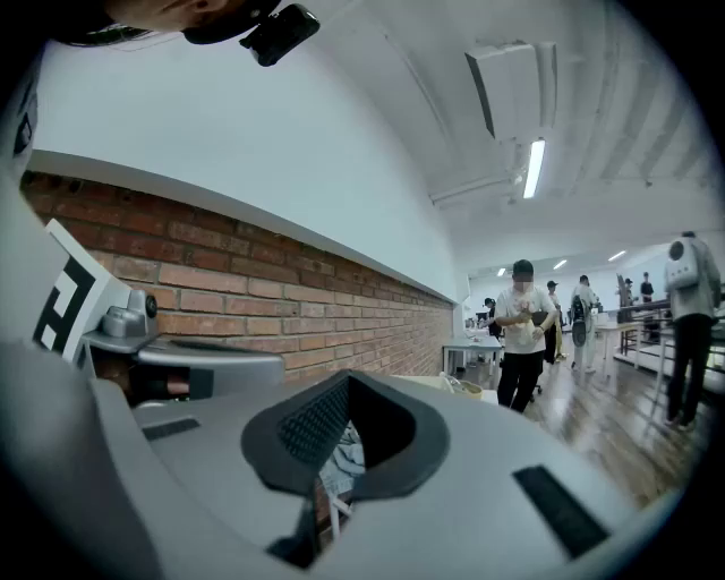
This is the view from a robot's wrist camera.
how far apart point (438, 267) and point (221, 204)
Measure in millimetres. 1919 millimetres.
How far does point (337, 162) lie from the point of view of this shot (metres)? 0.609 metres.
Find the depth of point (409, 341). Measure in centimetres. 127.7 centimetres.
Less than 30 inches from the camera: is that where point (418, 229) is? Nope.
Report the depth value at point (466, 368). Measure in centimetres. 293.7 centimetres.
